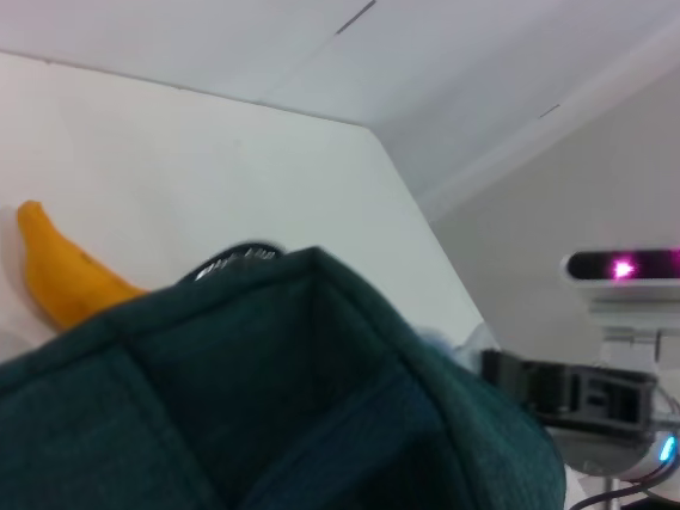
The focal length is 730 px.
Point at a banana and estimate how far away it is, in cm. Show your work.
Location: (73, 287)
Edge pixels: (38, 302), (82, 250)
Span in pixels = sqrt((82 - 38)^2 + (302 - 250)^2) = 68 px
Physical span: about 3.2 cm
Depth = focal length * physical span / span in pixels = 730 * 3.2 / 68 = 34.4 cm
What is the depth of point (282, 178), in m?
0.635
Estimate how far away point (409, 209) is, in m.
0.848
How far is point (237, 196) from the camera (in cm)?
55.8
